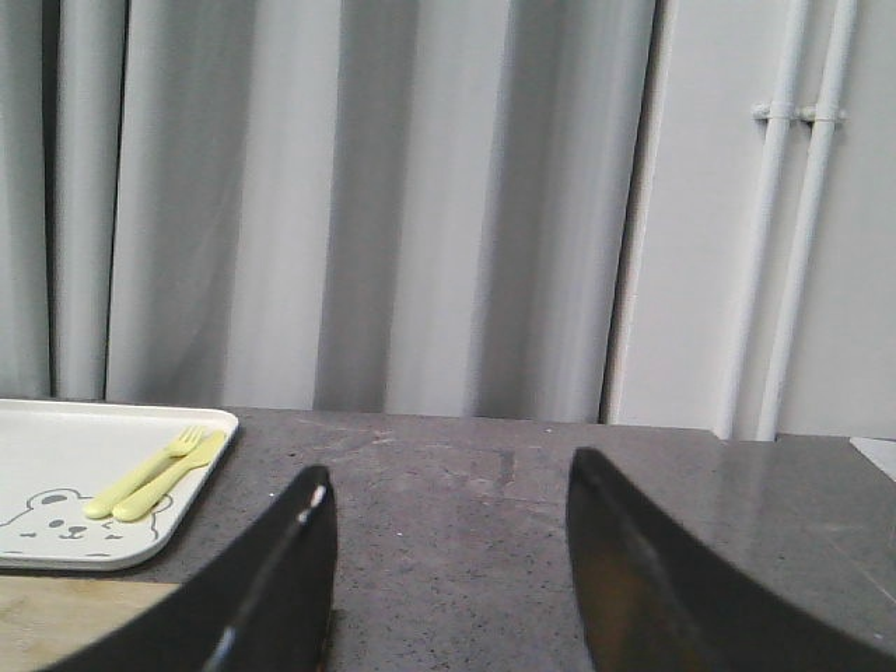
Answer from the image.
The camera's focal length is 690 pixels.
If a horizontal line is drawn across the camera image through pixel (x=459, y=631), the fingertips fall above it.
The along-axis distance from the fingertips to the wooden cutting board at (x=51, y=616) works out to 8.0 in.
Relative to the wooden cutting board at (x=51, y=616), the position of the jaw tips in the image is higher.
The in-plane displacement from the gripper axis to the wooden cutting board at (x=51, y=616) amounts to 8.7 in left and 8.5 in down.
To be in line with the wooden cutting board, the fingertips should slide 8.7 in left.
